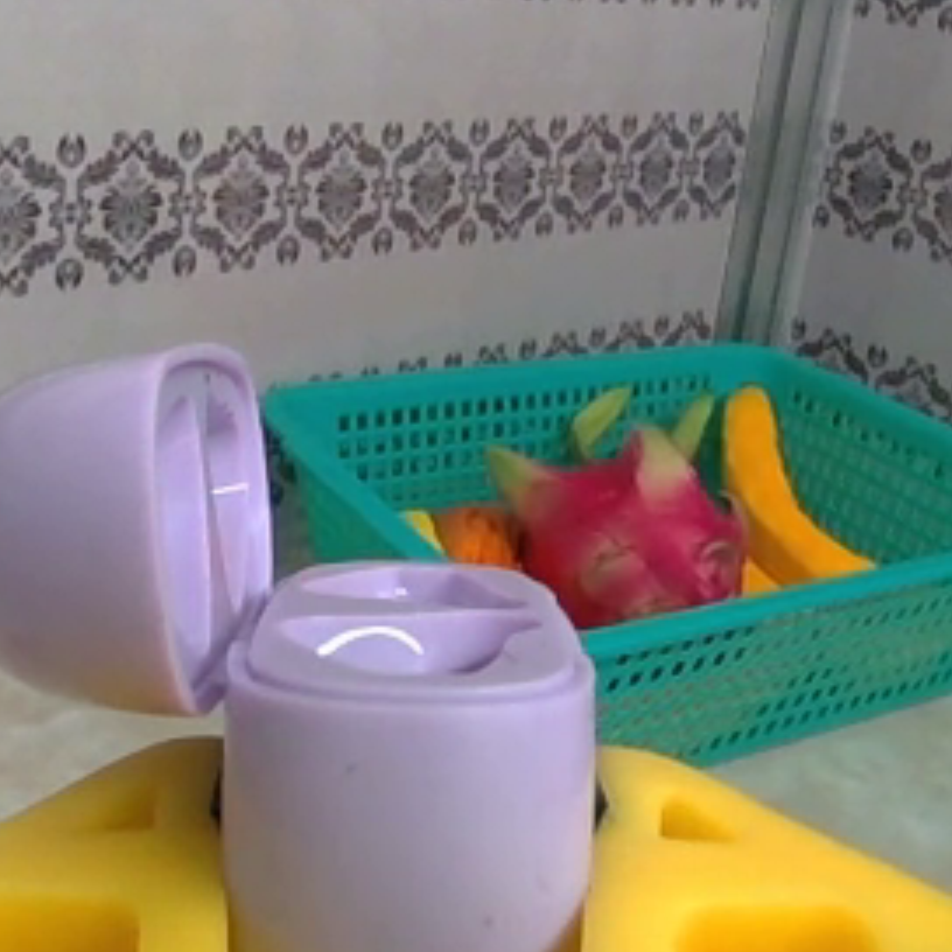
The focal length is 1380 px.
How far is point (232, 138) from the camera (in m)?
0.645
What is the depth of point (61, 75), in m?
0.582
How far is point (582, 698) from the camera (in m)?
0.072
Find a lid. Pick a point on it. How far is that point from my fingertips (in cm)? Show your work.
Where the fingertips would meet: at (408, 832), depth ~ 9.4 cm
Lid: at (106, 509), depth ~ 7.5 cm
Ahead = object depth - fingertip depth = 7.5 - 9.4 = -1.9 cm
Right of the fingertips ~ -1.7 cm
Down from the fingertips ~ -2.4 cm
Straight-line distance = sqrt(ahead**2 + right**2 + down**2) = sqrt((-1.9)**2 + (-1.7)**2 + (-2.4)**2) = 3.5 cm
